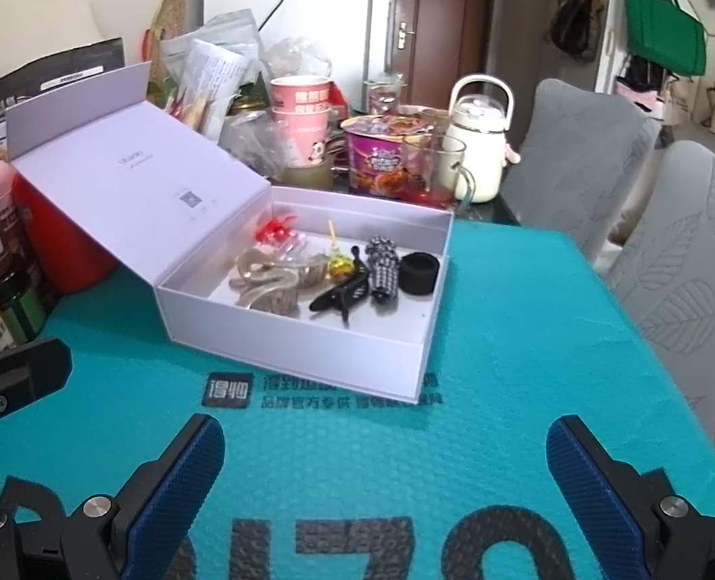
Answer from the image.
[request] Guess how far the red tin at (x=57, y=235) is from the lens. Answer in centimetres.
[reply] 36.3 centimetres.
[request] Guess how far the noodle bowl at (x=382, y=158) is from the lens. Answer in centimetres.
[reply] 58.2 centimetres.
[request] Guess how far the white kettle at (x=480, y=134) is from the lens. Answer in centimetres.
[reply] 56.0 centimetres.
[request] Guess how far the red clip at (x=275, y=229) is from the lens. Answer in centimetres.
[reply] 46.6 centimetres.
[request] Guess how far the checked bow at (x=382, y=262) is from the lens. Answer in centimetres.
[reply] 40.5 centimetres.
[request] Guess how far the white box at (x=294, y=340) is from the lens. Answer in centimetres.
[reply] 30.3 centimetres.
